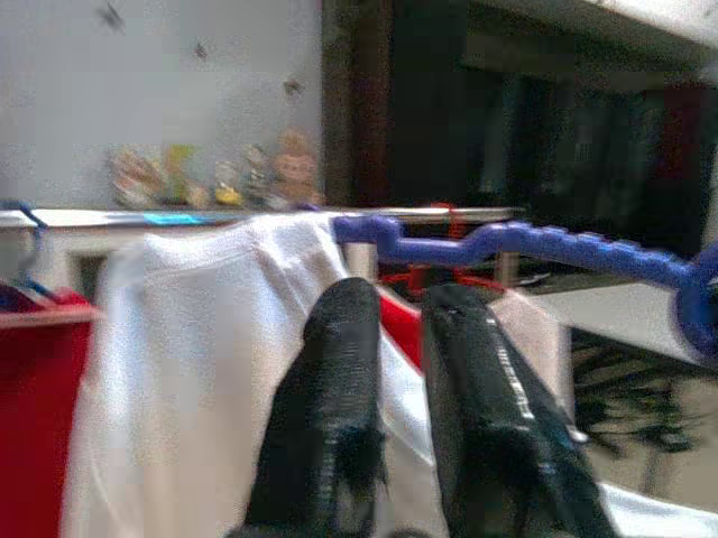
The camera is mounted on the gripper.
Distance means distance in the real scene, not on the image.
**Question:** Measure the straight-line distance from the point at (199, 313) to the point at (294, 297).
**Answer:** 0.03 meters.

**Question:** Which object lies further away from the lens, the point at (430, 404) or the point at (190, 318)?
**Answer:** The point at (190, 318).

**Question:** 0.2 meters — is the point at (311, 271) closer than that to the camera? Reply YES or NO.
**Answer:** YES.

**Question:** For the point at (294, 297) and the point at (473, 319), which is farther from the camera?
**Answer:** The point at (294, 297).

**Question:** Say whether the point at (213, 262) is located less than 0.08 meters from the camera that shot this. Reply YES or NO.
**Answer:** NO.

**Question:** what depth is the point at (199, 313) at
**Answer:** 0.14 meters.

**Question:** Tell me the distance between the point at (311, 271) and the point at (473, 319).
**Answer:** 0.06 meters.

